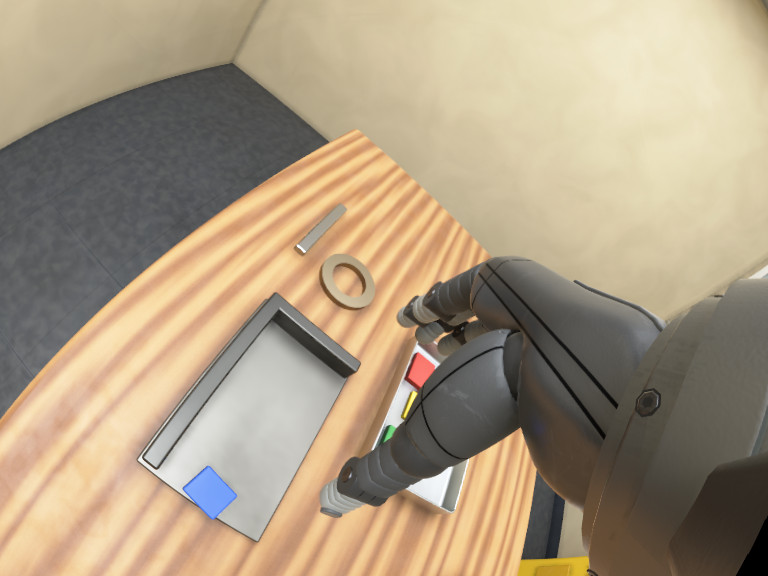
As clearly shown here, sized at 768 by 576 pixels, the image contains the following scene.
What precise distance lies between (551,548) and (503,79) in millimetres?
2686

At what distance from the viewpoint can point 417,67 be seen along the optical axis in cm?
166.6

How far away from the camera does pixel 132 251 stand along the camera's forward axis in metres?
1.057

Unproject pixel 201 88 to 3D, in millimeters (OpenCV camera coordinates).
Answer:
(-1090, -1191, 1657)

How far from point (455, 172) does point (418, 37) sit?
830 mm

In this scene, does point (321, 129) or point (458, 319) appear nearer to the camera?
point (458, 319)

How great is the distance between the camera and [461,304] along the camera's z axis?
0.133 metres

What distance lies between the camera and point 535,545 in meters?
1.507

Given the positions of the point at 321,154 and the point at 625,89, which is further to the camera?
the point at 625,89

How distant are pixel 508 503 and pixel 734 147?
2236 mm

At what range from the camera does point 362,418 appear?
409mm

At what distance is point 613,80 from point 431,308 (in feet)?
6.462

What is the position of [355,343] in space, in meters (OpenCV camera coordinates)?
(-0.038, 0.074, 0.459)

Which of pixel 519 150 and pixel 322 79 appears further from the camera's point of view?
pixel 322 79

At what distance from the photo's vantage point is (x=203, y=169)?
1.426 meters

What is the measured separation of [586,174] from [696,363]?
2098 millimetres

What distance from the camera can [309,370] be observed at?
1.290ft

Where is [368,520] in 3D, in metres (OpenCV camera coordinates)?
(-0.018, 0.267, 0.341)

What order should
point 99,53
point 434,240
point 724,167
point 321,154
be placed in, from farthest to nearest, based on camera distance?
1. point 724,167
2. point 99,53
3. point 434,240
4. point 321,154

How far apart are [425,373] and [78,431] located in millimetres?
435

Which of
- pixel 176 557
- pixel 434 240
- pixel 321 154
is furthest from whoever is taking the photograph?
pixel 434 240

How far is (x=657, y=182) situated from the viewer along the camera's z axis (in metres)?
1.516

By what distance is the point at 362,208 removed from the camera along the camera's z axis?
610 millimetres
